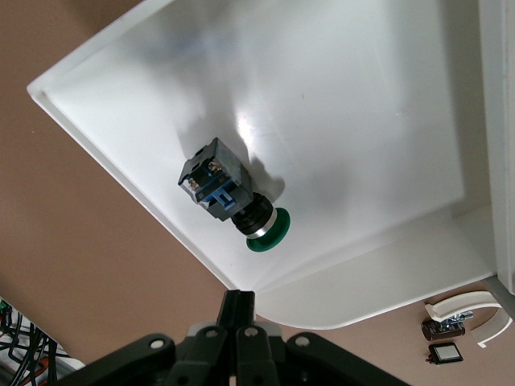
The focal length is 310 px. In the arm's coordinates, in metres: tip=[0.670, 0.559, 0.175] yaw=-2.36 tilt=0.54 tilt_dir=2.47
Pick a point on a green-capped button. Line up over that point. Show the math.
Green-capped button: at (233, 199)
Spot straight below the gripper: (235, 227)
Gap right in the picture ~ 0.000 m
Gap up in the picture ~ 0.027 m
Picture right, in the arm's axes = (cos(yaw), sin(yaw)) = (cos(-2.36), sin(-2.36)) = (-0.710, -0.704)
Picture up, in the arm's axes = (-sin(yaw), cos(yaw)) = (0.704, -0.710)
Move = gap right * picture right + gap up * picture up = 0.000 * (-0.710, -0.704) + 0.027 * (0.704, -0.710) = (0.019, -0.019) m
New position = tip + move = (0.670, 0.559) + (0.019, -0.019) = (0.689, 0.540) m
Distance to move = sqrt(0.019**2 + (-0.019)**2) = 0.027 m
Lined up before moving (within 0.02 m)? 0.027 >= 0.02, so no
